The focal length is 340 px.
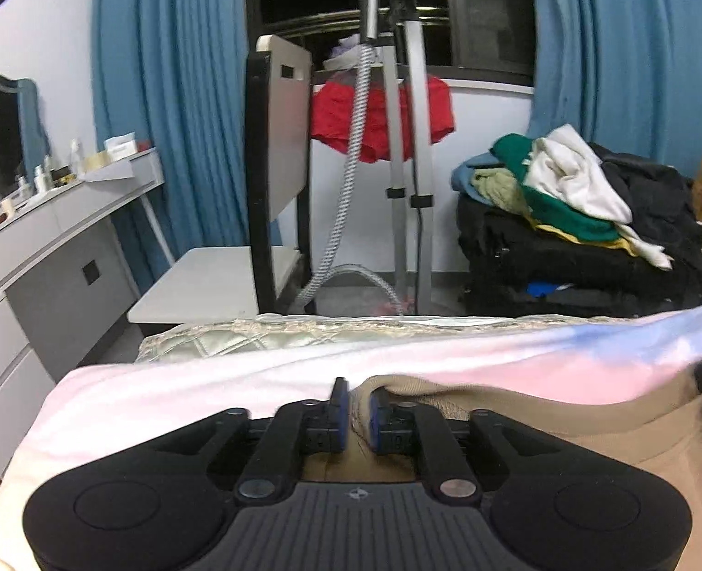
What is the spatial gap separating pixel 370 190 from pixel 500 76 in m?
0.685

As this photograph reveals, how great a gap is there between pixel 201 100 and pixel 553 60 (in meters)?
1.292

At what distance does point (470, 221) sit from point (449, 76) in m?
0.592

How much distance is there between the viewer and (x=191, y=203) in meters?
1.303

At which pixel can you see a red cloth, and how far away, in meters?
[383,114], 0.820 meters

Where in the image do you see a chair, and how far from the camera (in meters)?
(273, 170), 0.600 meters

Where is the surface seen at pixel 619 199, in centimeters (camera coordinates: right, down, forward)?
(67.5, -22.8, 65.7)

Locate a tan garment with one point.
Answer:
[562,427]

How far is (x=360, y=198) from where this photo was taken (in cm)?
123.0

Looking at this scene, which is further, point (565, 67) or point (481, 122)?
point (481, 122)

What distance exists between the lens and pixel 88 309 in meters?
1.187

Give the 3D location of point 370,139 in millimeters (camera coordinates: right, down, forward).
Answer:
(50, -389, 865)

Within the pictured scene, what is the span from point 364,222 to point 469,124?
0.546 m

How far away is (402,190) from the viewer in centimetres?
85.7

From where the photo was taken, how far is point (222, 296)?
723 millimetres

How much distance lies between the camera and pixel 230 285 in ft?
2.502

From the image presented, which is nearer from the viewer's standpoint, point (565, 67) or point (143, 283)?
point (565, 67)

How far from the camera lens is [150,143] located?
3.772 feet

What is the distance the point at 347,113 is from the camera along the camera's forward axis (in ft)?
2.740

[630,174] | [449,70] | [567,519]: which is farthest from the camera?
[449,70]

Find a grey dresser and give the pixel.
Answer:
[57, 244]
